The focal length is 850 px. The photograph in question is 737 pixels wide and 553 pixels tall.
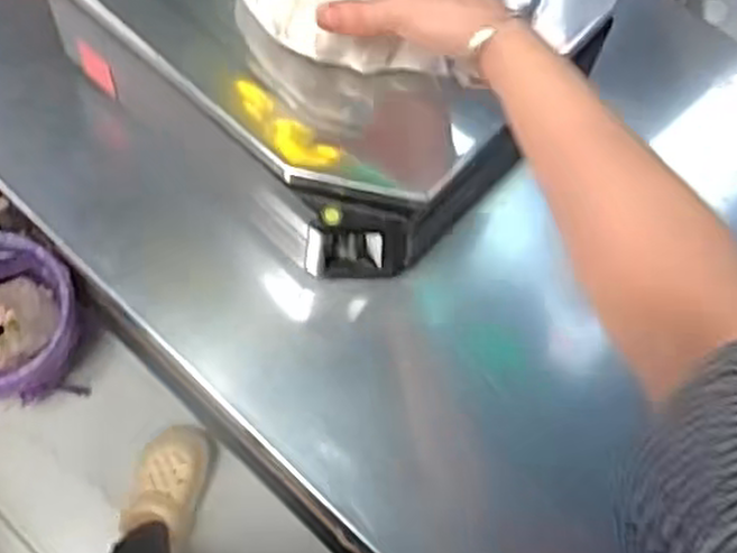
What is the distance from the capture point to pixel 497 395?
1002mm

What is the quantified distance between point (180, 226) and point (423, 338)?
1.164ft

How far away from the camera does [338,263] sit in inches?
27.92

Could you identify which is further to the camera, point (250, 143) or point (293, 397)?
point (293, 397)

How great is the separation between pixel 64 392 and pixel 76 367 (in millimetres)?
48

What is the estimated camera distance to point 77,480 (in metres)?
1.450

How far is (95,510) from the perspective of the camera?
1.451 meters

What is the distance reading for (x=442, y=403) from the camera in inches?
39.70

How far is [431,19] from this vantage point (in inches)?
20.58

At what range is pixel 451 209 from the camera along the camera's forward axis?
70.5 cm

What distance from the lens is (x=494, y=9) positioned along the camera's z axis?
515 mm

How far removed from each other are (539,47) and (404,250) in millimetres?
234

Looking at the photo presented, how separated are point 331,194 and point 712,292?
28.6 cm

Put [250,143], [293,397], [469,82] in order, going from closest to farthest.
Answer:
[469,82]
[250,143]
[293,397]

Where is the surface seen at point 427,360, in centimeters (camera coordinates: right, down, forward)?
(6.4, 9.8, 101.1)

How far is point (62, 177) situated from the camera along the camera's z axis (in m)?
0.747

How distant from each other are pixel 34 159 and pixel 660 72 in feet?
2.444

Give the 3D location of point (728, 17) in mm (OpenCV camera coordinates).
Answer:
(751, -553, 1871)

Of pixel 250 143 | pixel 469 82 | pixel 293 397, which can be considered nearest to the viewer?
pixel 469 82

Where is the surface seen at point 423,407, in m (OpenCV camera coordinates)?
(0.058, 0.149, 0.989)

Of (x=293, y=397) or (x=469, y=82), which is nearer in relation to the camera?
(x=469, y=82)

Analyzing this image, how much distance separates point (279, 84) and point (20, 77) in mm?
293
